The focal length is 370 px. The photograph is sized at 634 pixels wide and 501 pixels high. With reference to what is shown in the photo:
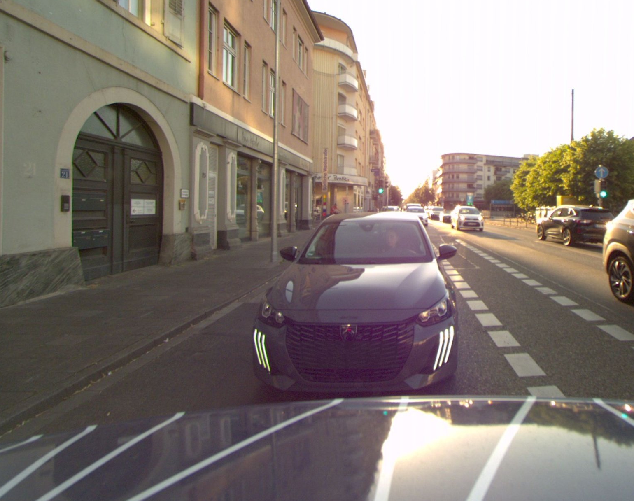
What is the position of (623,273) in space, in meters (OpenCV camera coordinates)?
(4.45, 0.38, 4.65)

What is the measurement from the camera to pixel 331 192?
39658 mm

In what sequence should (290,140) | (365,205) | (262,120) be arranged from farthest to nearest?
(365,205) > (290,140) > (262,120)

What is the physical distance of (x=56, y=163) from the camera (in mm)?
6614

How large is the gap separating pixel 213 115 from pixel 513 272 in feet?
28.7

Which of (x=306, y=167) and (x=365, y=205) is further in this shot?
(x=365, y=205)

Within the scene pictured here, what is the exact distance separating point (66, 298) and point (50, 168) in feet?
6.51

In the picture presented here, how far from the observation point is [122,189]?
27.1 feet

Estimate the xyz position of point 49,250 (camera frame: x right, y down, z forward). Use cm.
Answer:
(-378, -6, 668)

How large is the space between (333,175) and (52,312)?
30.2 metres

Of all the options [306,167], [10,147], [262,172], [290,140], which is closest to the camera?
[10,147]

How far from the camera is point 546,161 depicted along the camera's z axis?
2982cm

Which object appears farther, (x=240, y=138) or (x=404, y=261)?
(x=240, y=138)

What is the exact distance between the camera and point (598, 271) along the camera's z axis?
7.77 metres

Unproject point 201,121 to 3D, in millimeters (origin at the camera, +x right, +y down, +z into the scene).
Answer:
(-2727, -3252, 10014)

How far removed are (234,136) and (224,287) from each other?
19.0 feet

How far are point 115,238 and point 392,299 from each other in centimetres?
671

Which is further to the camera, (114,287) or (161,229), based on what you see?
(161,229)

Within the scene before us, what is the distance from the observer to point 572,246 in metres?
12.2

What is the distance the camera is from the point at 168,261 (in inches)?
369

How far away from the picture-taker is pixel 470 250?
12.5 metres

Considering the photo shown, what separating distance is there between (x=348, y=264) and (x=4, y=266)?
4.53 m

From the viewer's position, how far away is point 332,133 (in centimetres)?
3704
